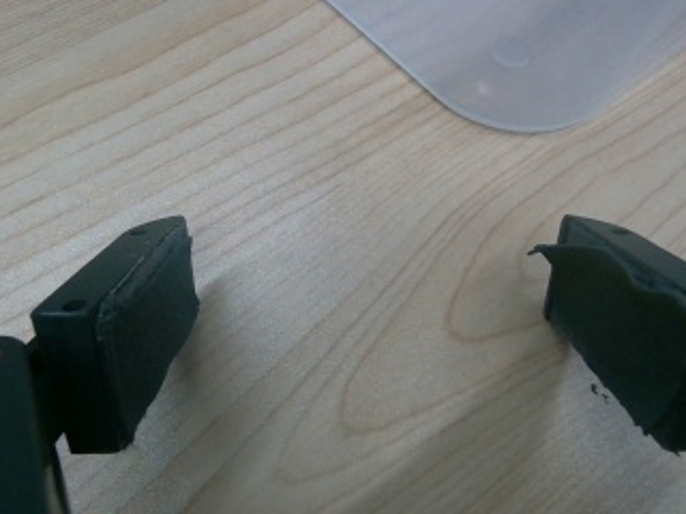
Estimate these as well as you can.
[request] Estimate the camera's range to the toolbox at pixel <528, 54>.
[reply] Approx. 13.7 cm
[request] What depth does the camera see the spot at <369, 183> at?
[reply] Approx. 11.9 cm
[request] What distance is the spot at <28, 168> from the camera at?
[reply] Approx. 11.9 cm
